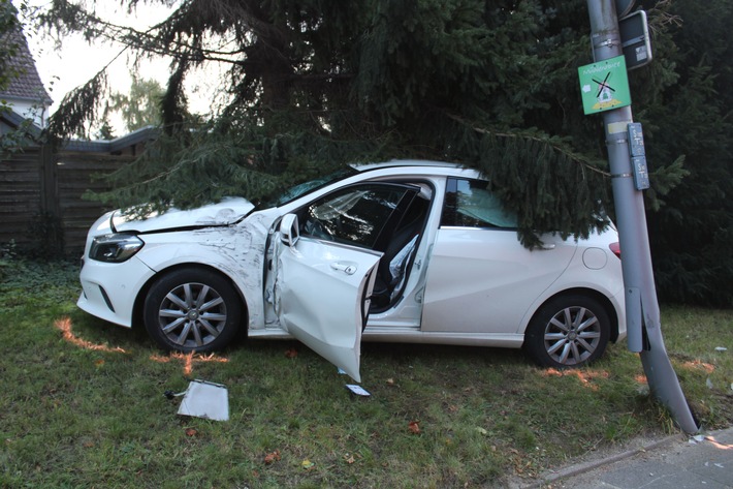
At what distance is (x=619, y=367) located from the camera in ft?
15.9

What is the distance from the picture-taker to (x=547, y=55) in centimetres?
531

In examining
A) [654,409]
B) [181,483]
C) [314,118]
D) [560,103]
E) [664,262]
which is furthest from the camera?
[664,262]

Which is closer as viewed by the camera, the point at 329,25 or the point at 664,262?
the point at 329,25

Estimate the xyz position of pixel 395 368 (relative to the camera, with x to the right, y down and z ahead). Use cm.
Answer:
(24, 103, 453)

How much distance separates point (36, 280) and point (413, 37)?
548 cm

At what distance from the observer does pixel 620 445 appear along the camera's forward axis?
3.69 meters

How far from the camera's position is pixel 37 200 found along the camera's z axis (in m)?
8.08

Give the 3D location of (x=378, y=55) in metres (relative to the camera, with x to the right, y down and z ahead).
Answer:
(0.11, -1.72, 4.98)

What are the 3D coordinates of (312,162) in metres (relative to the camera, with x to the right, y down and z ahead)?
(-0.51, -0.77, 5.14)

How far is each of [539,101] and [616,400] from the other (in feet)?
8.69

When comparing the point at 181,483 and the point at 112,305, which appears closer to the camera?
the point at 181,483

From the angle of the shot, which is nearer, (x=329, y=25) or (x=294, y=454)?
(x=294, y=454)

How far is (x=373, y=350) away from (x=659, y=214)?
15.4 ft

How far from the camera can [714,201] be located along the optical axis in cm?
724

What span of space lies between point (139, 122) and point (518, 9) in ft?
105

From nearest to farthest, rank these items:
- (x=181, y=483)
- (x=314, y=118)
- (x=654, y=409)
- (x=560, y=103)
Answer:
(x=181, y=483) → (x=654, y=409) → (x=560, y=103) → (x=314, y=118)

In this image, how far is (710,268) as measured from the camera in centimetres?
729

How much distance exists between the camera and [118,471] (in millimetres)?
2887

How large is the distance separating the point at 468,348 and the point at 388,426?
1759 mm

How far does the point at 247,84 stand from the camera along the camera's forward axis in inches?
283

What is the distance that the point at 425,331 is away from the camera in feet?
14.5

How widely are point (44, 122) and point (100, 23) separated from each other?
1935 millimetres
